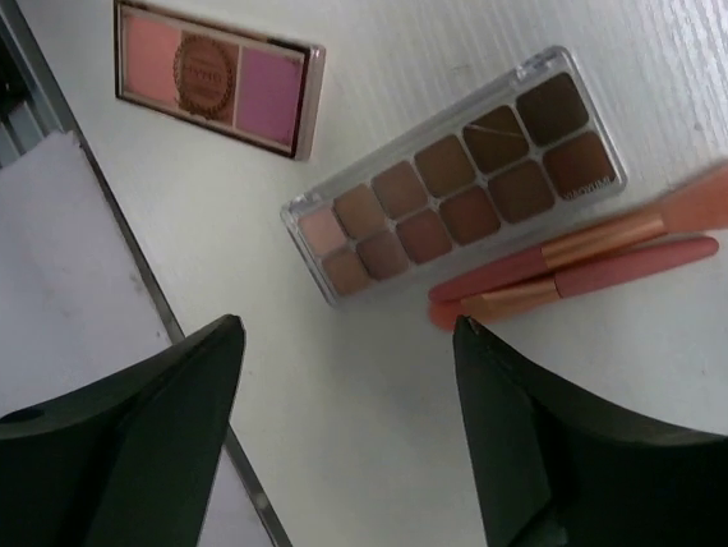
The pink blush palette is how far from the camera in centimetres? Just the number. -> 21.4
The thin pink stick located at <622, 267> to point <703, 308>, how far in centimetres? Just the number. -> 3.2
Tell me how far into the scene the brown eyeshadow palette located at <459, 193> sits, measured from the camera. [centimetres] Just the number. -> 18.9
